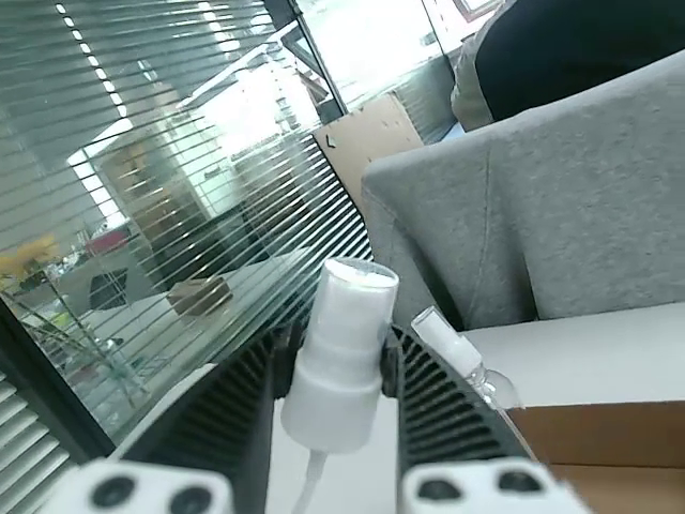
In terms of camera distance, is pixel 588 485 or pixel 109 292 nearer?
pixel 588 485

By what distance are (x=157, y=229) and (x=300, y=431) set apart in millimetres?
845

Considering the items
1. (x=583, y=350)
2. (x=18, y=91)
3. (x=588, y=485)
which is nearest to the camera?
(x=588, y=485)

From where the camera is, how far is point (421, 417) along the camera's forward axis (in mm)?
93

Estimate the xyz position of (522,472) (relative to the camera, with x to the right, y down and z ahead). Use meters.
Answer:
(0.027, 0.034, 0.076)

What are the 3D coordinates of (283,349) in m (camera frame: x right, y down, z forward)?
(-0.017, 0.023, 0.120)

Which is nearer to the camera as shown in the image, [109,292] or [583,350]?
[583,350]

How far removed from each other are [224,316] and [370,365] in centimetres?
86.7

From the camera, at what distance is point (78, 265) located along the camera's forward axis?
77.0 centimetres

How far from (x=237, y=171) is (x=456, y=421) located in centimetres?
103.7

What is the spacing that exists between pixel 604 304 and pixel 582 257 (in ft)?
0.173

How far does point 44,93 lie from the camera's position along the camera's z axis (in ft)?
2.556

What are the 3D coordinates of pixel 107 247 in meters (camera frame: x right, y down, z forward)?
(-0.409, -0.016, 0.814)

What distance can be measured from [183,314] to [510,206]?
63.1 centimetres

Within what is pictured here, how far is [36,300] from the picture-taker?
0.709 metres

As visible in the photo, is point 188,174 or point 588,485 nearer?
point 588,485

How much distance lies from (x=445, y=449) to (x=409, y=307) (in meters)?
0.563

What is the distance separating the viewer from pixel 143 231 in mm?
872

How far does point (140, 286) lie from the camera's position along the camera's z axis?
0.842 metres

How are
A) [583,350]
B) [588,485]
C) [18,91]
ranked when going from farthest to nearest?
[18,91] → [583,350] → [588,485]

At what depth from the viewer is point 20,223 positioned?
714 mm

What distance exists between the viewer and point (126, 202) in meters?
0.859

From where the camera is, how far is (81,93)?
2.736 feet
